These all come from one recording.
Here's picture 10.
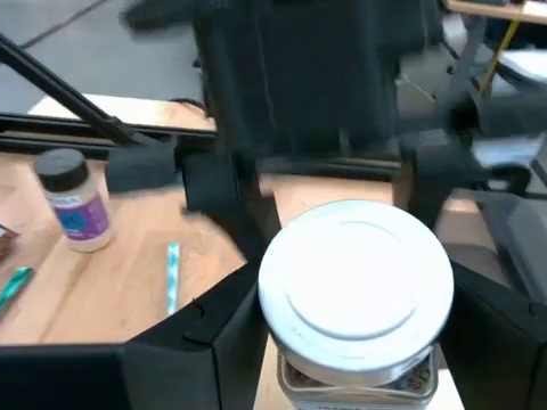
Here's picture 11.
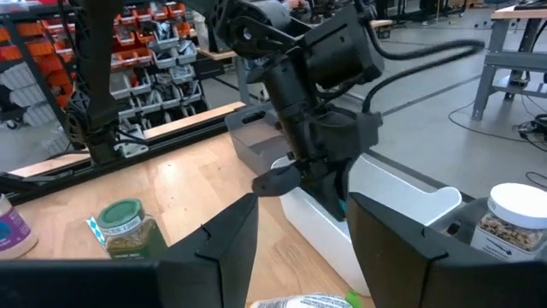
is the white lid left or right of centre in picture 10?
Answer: right
